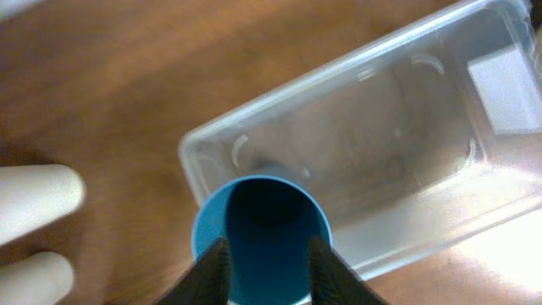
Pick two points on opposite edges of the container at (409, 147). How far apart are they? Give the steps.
Actual size ≈ 18.5 cm
Edge pixels: (342, 58), (426, 255)
Size in pixels = √((426 − 342)² + (255 − 58)²) = 214 px
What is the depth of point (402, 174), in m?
0.33
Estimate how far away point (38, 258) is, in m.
0.35
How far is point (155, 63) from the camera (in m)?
0.34
